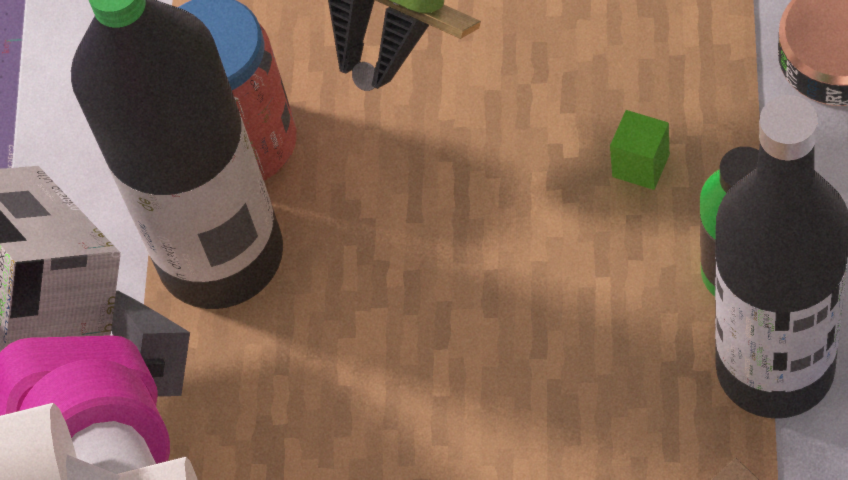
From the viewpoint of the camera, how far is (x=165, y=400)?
4.899ft

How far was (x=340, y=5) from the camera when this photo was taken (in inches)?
57.15

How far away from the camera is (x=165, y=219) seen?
1414 millimetres

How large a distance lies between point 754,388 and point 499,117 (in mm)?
283

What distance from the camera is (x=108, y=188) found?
62.19 inches

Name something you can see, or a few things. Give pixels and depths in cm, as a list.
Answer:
- bottle [780, 271]: 127.1 cm
- coin [363, 75]: 147.6 cm

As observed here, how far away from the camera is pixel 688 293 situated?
1.488 meters

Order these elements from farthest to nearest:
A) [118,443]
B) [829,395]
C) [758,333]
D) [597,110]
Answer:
1. [597,110]
2. [829,395]
3. [758,333]
4. [118,443]

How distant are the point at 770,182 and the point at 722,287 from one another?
0.389 ft

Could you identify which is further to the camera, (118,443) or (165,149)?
(165,149)

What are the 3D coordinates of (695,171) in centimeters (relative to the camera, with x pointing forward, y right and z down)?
(153.0, 18.3, -4.6)

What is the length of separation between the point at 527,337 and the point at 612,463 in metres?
0.105

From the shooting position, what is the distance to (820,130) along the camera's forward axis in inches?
60.55

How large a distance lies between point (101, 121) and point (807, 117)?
16.14 inches

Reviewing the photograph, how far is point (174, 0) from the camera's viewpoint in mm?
1646

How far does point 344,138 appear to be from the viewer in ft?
5.164

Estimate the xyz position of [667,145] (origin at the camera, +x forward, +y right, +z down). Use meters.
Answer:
(1.522, 0.163, -0.063)

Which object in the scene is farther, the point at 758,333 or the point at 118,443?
the point at 758,333
